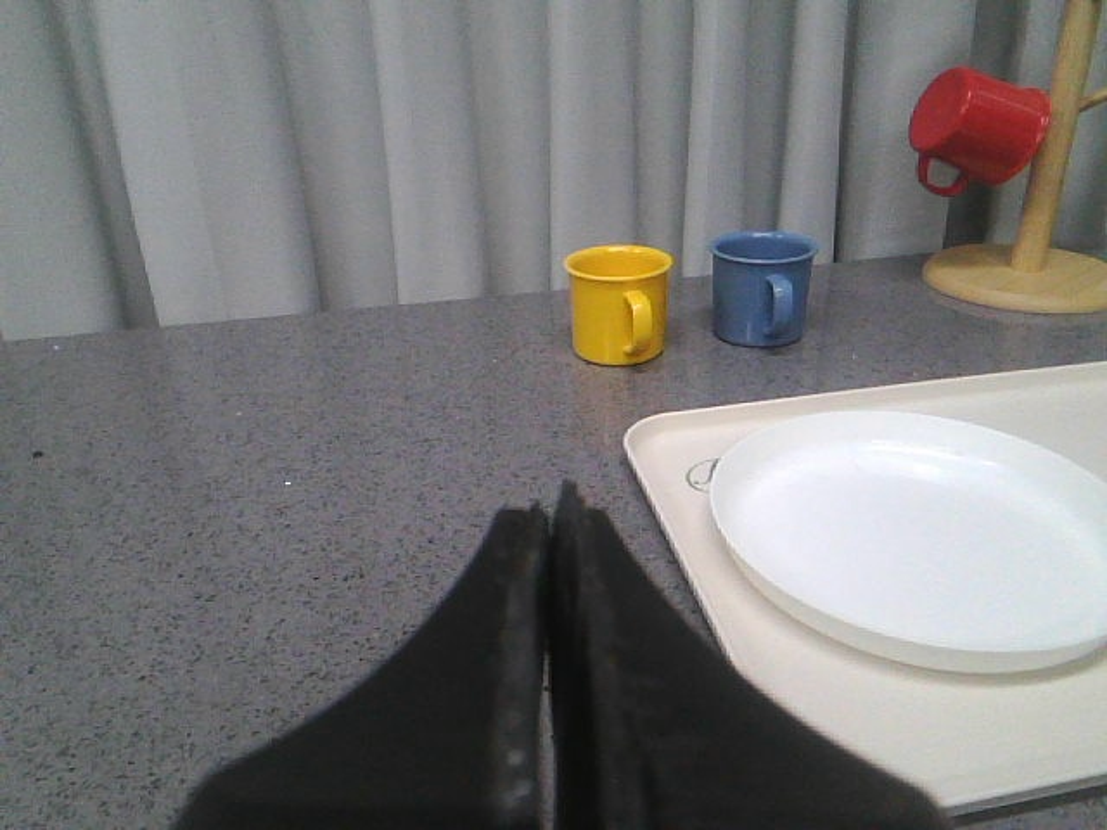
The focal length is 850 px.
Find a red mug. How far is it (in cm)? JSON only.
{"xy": [978, 121], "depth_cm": 61.7}
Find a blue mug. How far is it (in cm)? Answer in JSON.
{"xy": [758, 267], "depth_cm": 58.4}
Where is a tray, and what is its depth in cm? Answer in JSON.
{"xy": [981, 739], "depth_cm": 29.2}
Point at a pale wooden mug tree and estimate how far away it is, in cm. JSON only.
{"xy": [1028, 275], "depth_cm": 69.2}
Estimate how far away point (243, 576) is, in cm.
39.3
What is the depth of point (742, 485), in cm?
43.0
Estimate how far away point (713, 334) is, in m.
0.640
